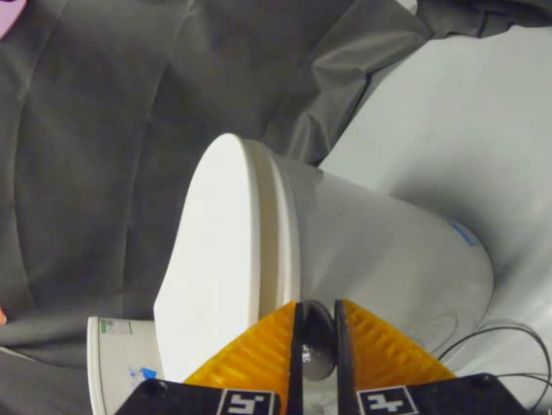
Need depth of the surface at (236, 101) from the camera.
935mm
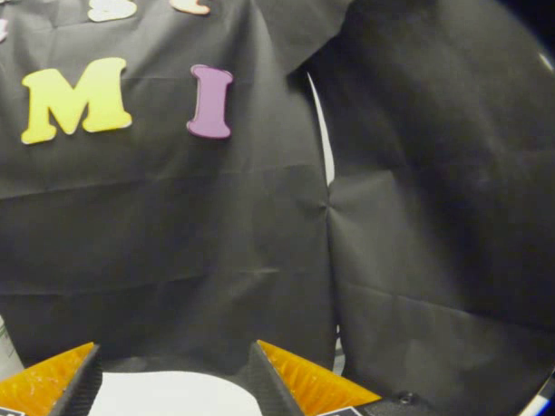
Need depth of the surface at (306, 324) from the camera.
1000mm
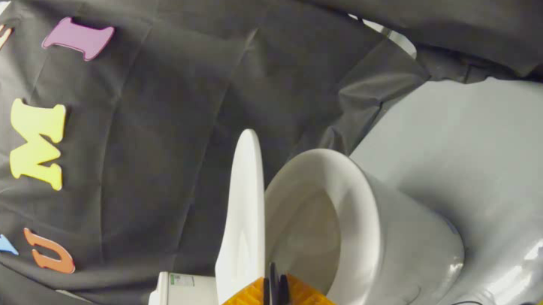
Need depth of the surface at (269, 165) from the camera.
1103mm
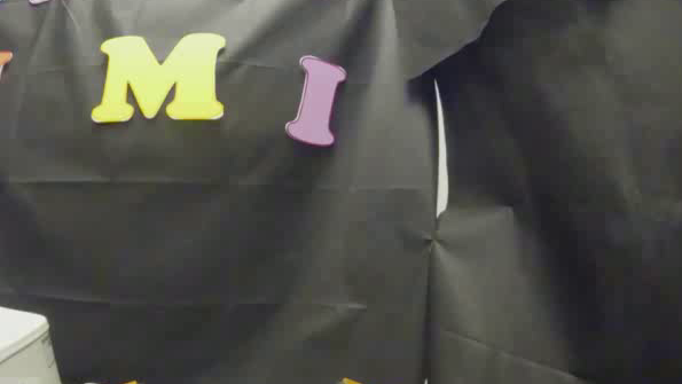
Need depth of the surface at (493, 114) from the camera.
807mm
